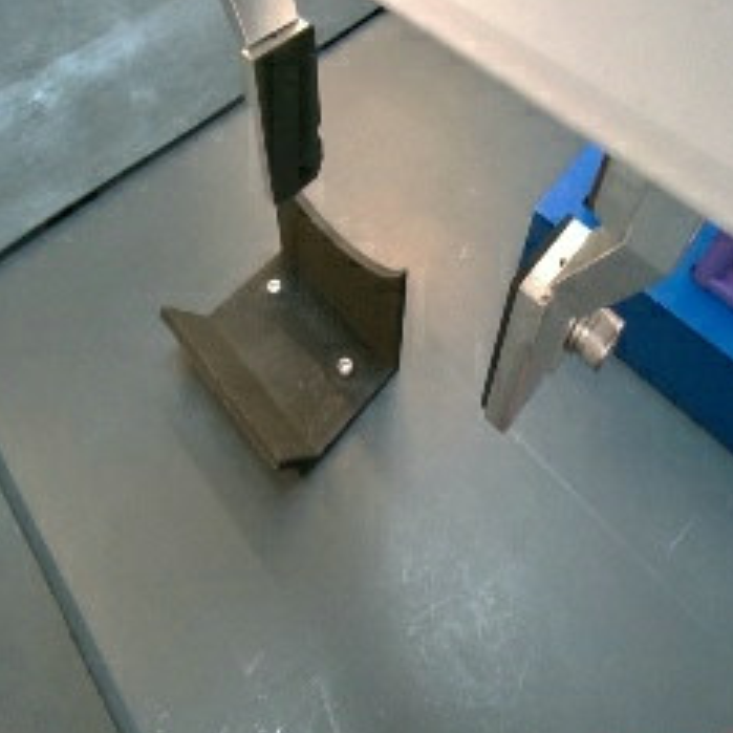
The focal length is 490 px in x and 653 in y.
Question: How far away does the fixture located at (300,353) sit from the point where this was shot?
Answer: approximately 34.2 cm

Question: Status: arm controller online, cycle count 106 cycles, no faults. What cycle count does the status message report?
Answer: 106 cycles

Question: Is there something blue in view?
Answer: Yes, there is.

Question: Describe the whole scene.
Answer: A gripper with two metal fingers is above a scratched grey surface. A dark angled holder with two screws sits below it, and part of a blue object with something purple on it is visible at the right.

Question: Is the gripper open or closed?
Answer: The gripper is open, with its two fingers spread apart.

